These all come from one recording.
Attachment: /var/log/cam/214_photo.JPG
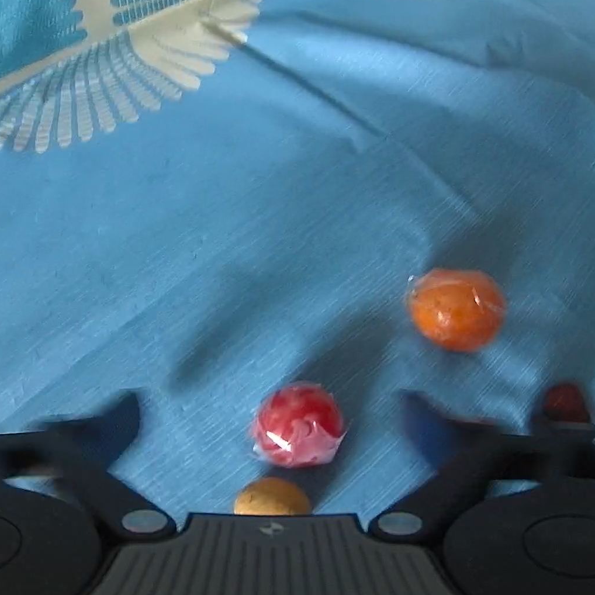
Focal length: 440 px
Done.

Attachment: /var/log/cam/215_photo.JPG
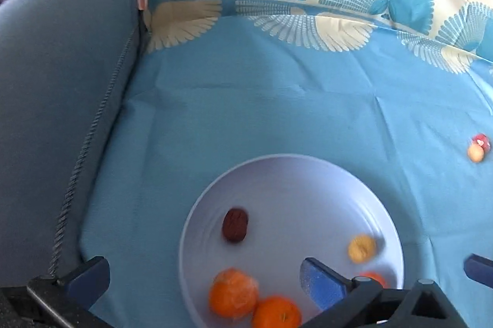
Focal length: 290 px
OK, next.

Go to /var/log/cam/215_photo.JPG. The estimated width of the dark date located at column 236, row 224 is 2.2 cm.
